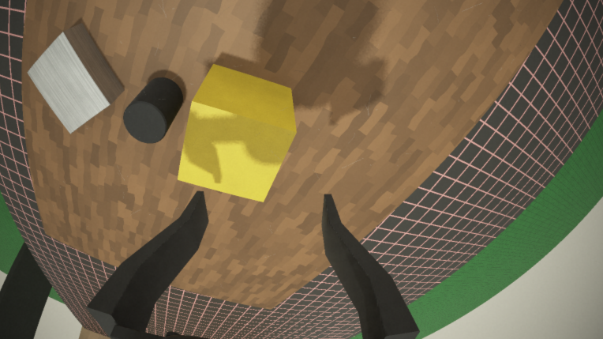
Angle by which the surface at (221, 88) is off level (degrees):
90
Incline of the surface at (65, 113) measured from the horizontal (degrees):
0
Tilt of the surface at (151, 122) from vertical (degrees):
90
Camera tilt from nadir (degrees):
41
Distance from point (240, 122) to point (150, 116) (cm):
7
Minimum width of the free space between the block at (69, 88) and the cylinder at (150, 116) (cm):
2
